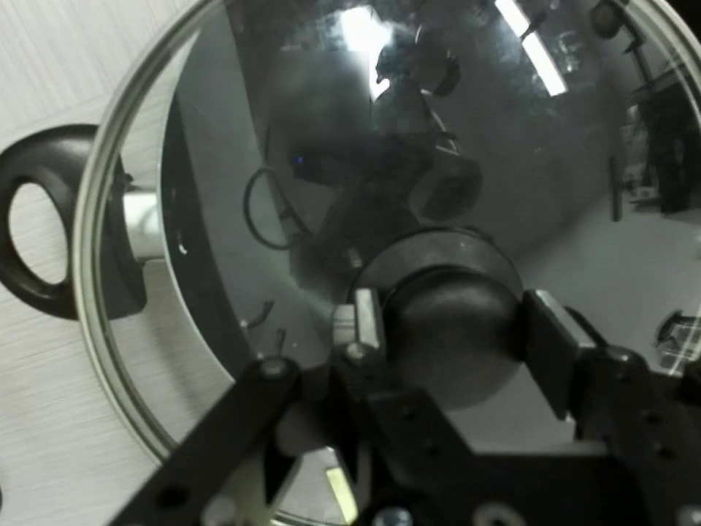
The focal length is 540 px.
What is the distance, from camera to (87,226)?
195 mm

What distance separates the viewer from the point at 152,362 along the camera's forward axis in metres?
0.37

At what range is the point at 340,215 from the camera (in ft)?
0.67

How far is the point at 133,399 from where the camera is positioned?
0.715ft

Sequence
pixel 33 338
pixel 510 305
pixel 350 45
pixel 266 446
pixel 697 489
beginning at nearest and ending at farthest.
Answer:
pixel 697 489, pixel 266 446, pixel 510 305, pixel 350 45, pixel 33 338

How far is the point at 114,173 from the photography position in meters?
0.19

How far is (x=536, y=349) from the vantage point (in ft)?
0.52

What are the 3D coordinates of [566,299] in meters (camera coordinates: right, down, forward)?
(0.088, 0.015, 0.218)

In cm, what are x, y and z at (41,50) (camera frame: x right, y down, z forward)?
(-16.8, -11.6, 29.3)

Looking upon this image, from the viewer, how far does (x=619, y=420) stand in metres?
0.10

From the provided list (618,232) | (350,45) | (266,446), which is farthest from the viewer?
(618,232)

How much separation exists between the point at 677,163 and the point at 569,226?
4.7 centimetres

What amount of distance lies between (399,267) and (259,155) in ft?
0.23

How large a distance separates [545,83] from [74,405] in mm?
366

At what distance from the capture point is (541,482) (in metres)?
0.09

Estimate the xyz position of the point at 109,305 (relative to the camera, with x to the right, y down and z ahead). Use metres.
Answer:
(-0.093, 0.016, 0.207)

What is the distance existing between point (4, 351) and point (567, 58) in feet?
1.26

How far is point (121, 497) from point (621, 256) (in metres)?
0.39

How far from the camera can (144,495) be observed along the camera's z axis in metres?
0.08

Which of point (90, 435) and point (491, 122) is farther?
point (90, 435)

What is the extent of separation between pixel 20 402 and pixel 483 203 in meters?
0.36

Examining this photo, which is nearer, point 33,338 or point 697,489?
point 697,489

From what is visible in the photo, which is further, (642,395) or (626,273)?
(626,273)
